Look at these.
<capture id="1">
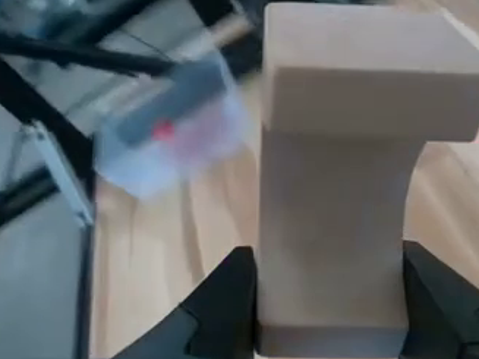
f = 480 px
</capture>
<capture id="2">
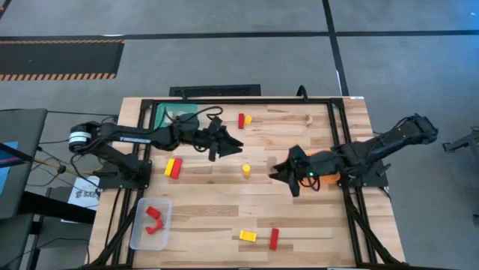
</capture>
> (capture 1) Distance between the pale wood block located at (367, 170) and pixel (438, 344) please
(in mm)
33
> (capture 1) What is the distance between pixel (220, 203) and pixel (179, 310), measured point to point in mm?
450
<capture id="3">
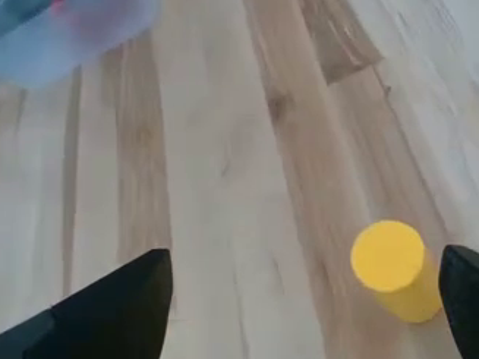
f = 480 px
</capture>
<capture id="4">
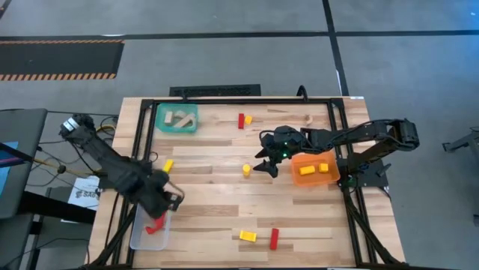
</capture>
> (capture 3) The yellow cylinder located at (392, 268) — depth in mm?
183
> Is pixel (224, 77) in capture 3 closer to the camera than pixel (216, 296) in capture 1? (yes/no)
no
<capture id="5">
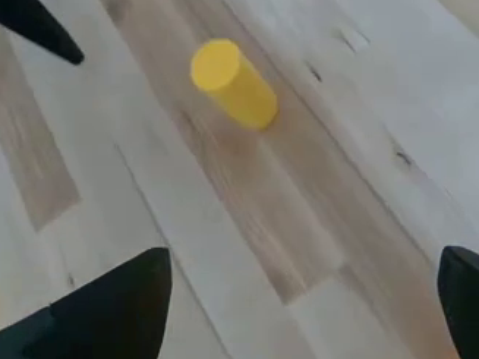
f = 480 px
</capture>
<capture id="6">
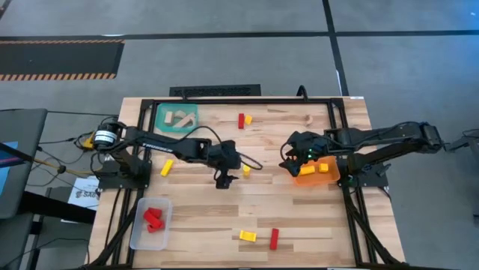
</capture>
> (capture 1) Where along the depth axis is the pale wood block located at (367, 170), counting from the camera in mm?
86
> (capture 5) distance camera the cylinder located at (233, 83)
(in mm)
250
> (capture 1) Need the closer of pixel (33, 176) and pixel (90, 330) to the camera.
pixel (90, 330)
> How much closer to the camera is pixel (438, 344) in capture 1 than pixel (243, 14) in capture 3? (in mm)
334
